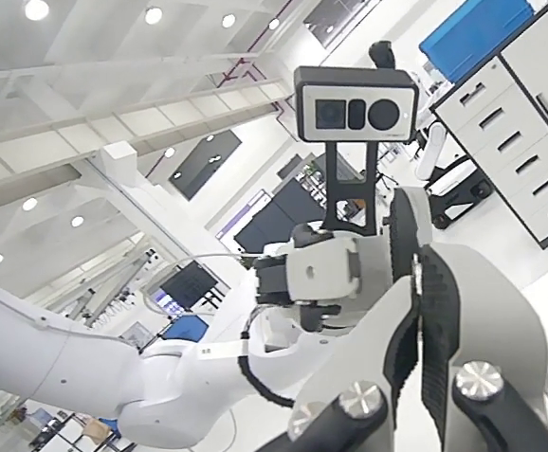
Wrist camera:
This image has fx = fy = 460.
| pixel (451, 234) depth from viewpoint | 331 cm |
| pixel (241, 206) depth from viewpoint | 600 cm |
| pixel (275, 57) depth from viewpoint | 643 cm |
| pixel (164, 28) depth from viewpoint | 551 cm |
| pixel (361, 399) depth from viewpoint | 8 cm |
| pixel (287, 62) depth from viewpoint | 639 cm |
